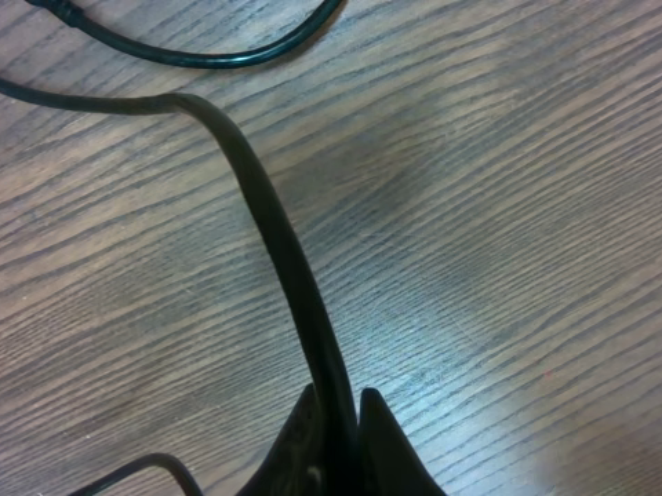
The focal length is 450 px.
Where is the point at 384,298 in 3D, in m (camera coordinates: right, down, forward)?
(0.024, 0.022, 0.197)

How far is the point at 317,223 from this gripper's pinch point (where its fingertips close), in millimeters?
102

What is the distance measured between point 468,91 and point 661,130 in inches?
3.33

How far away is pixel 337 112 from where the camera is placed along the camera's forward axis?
0.17 metres

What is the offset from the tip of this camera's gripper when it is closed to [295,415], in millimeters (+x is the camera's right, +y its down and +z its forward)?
(-11, -5, -16)

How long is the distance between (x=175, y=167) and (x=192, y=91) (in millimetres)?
30

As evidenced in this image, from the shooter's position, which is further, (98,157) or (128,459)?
(128,459)

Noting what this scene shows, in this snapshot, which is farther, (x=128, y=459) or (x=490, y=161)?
(x=128, y=459)

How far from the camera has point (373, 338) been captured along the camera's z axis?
0.20 meters

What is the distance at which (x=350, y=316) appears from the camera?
19.9cm

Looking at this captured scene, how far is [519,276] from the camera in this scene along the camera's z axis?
0.20 metres

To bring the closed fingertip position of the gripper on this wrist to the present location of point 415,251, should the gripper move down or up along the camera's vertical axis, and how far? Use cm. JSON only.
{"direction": "up", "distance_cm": 3.3}

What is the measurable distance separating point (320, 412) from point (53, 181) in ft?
0.51

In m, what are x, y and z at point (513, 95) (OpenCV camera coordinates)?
(0.072, -0.060, 0.172)

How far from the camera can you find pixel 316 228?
0.19 meters

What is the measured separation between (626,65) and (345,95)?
112mm

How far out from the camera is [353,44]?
6.51 inches

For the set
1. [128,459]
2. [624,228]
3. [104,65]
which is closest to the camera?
[104,65]

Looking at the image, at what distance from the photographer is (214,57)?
6.43 inches

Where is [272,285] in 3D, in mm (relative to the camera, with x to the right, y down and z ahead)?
(-25, 16, 193)

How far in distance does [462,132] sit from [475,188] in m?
0.02

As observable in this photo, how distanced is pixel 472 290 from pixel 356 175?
7.3cm

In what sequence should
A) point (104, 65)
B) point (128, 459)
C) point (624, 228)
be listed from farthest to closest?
point (128, 459)
point (624, 228)
point (104, 65)

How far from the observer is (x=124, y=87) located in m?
0.17

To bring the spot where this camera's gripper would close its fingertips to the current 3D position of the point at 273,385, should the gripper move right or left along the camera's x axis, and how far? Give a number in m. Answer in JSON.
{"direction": "left", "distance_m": 0.031}

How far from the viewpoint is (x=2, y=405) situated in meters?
0.21
